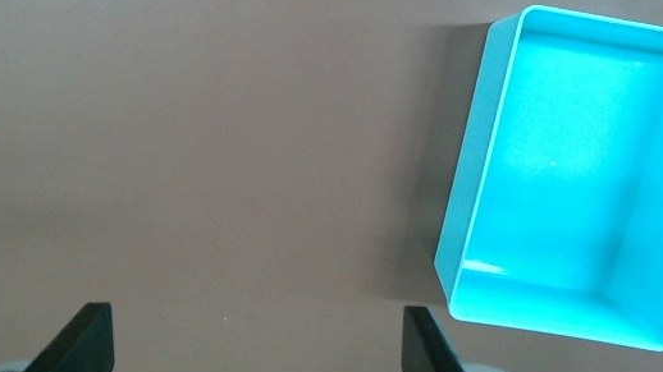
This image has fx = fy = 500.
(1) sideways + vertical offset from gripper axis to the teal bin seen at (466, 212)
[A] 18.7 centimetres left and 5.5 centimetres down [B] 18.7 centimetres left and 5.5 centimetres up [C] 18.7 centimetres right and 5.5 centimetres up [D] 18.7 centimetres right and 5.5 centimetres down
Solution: [D] 18.7 centimetres right and 5.5 centimetres down
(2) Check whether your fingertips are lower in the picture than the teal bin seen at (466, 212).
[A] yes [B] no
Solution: [A] yes
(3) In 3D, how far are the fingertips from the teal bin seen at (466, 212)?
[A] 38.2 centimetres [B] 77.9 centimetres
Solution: [A] 38.2 centimetres
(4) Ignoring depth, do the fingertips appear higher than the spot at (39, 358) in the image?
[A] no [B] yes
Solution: [B] yes
